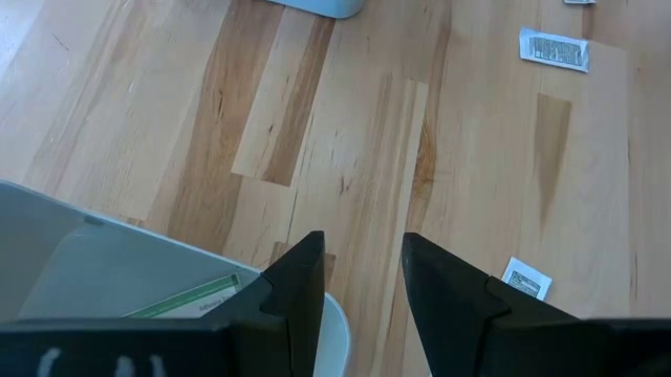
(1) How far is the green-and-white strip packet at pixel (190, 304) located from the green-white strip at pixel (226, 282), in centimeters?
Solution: It comes to 3 cm.
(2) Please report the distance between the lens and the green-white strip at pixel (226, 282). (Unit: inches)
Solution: The green-white strip at pixel (226, 282) sits about 9 in away.
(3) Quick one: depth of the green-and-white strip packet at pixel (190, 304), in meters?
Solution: It's roughly 0.22 m from the lens.
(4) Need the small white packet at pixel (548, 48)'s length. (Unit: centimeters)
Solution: I'd put the small white packet at pixel (548, 48) at 6 cm.
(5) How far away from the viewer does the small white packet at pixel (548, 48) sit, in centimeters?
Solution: The depth is 30 cm.
